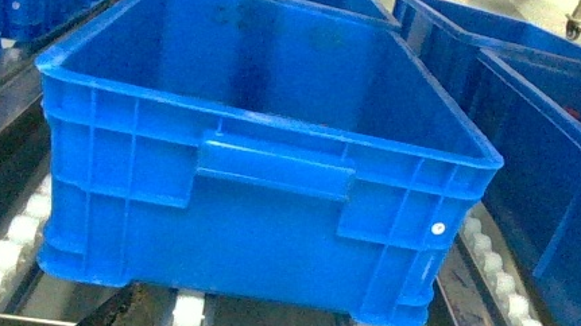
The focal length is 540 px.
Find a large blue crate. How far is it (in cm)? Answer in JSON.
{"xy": [262, 138], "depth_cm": 34.8}
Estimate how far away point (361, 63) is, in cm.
76.1
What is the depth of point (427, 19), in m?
0.957
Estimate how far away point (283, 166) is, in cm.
34.6
